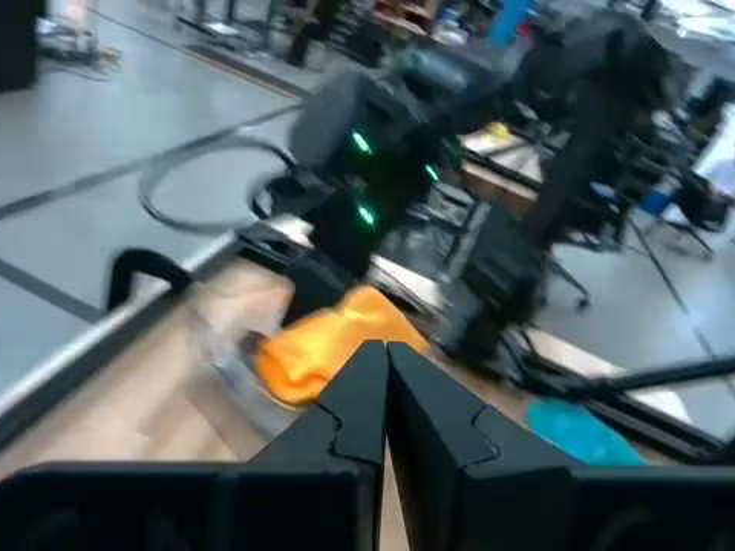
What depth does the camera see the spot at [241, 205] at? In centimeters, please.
Along the camera's viewing axis, the spot at [241, 205] is 269.0 cm out.
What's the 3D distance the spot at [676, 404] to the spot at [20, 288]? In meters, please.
The straight-line distance between the spot at [676, 404] and the spot at [20, 288] is 1.893 m.
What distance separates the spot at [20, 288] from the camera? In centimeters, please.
From where the picture was taken, the spot at [20, 288] is about 165.0 cm away.
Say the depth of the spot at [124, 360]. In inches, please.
The estimated depth of the spot at [124, 360] from the camera is 18.8 in.
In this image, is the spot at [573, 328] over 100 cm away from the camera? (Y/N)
Y
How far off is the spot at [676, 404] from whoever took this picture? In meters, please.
The spot at [676, 404] is at a depth of 0.772 m.
